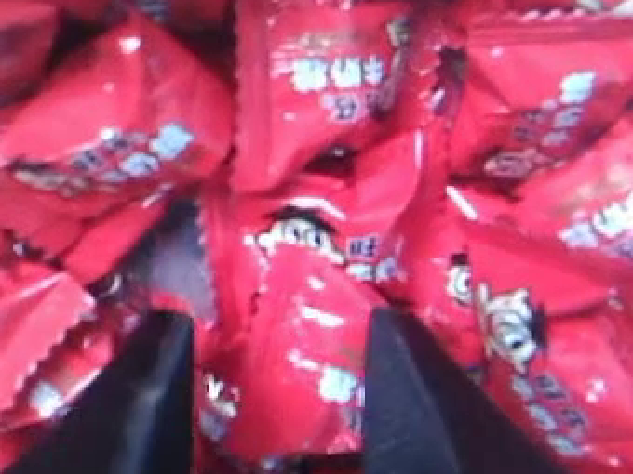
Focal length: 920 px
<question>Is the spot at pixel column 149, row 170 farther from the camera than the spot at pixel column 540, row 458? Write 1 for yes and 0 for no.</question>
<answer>1</answer>
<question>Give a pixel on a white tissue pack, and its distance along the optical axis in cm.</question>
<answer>I don't see a white tissue pack.</answer>
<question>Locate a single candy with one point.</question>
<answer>column 296, row 376</answer>
